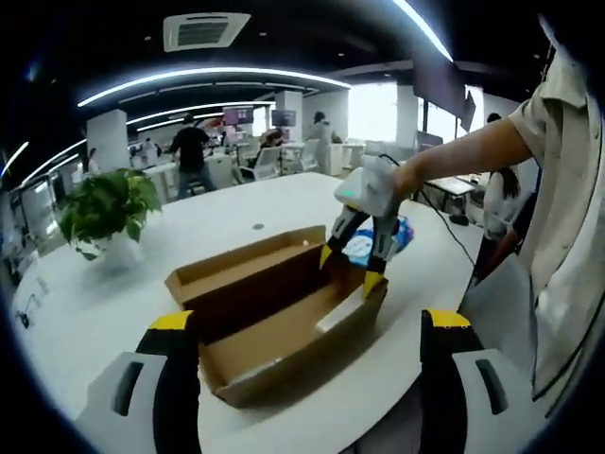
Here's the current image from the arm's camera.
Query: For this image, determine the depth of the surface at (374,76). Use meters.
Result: 3.890
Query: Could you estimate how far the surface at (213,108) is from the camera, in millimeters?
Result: 5150
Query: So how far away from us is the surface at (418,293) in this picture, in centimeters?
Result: 37.0
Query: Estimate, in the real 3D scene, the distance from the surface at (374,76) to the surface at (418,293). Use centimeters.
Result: 551.3
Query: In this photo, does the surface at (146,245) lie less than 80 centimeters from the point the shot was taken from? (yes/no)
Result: yes
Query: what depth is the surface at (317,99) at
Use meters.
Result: 5.807
